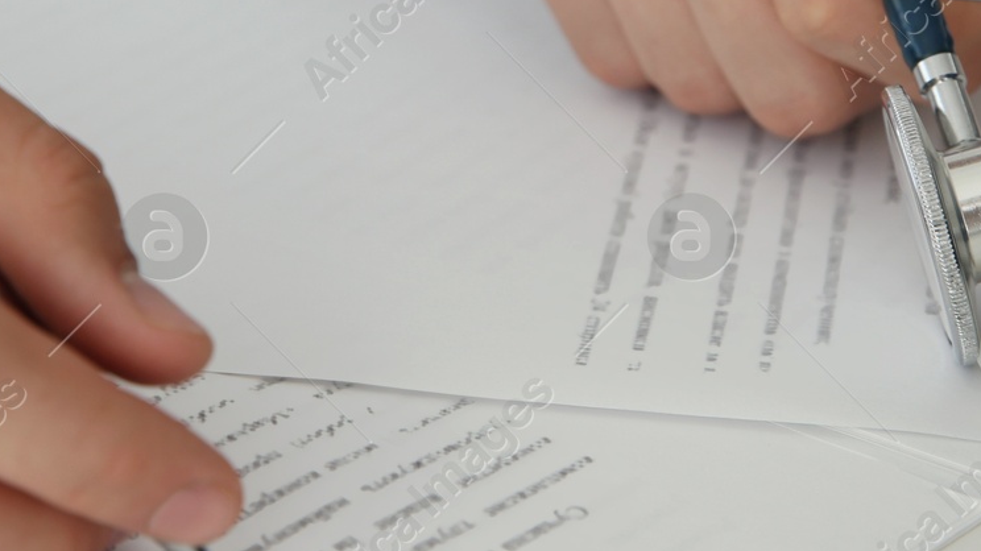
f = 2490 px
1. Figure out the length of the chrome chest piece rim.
44mm.
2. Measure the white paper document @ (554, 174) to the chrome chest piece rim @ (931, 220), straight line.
85mm.
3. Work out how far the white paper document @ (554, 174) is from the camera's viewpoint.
441mm.
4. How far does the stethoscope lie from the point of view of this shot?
382mm.
